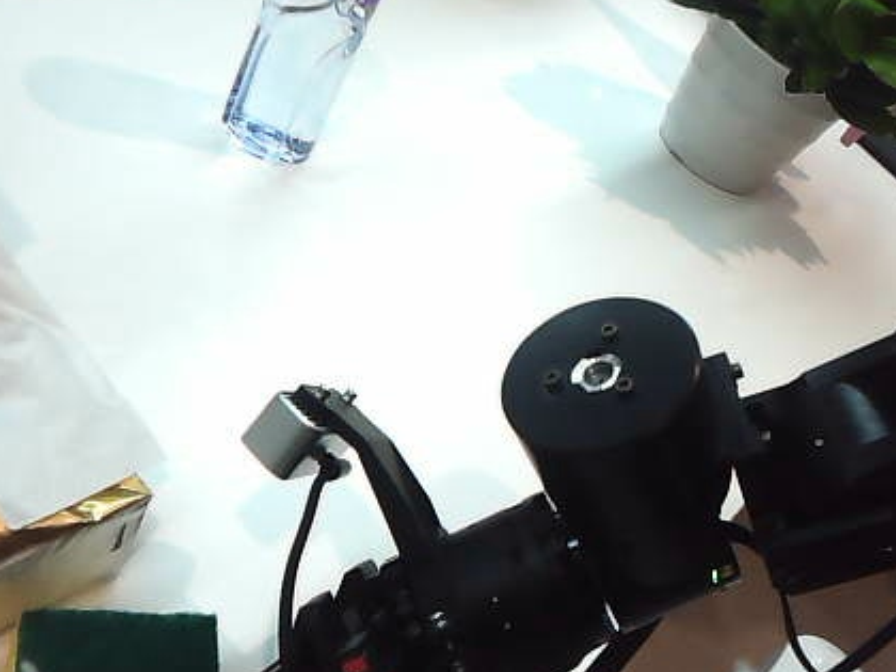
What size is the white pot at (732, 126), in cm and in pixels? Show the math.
Real size: about 12.8 cm
Edge pixels: (683, 74), (791, 162)
Size in the image = sqrt((791 - 683)^2 + (162 - 74)^2) = 139 px
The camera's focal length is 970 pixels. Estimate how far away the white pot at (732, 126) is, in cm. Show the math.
Depth = focal length * real size / size in the image = 970 * 12.8 / 139 = 89.3 cm
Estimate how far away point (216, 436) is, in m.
0.462
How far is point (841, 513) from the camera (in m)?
0.312
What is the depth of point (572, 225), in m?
0.747
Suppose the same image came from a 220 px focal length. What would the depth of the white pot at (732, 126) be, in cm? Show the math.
Depth = focal length * real size / size in the image = 220 * 12.8 / 139 = 20.3 cm
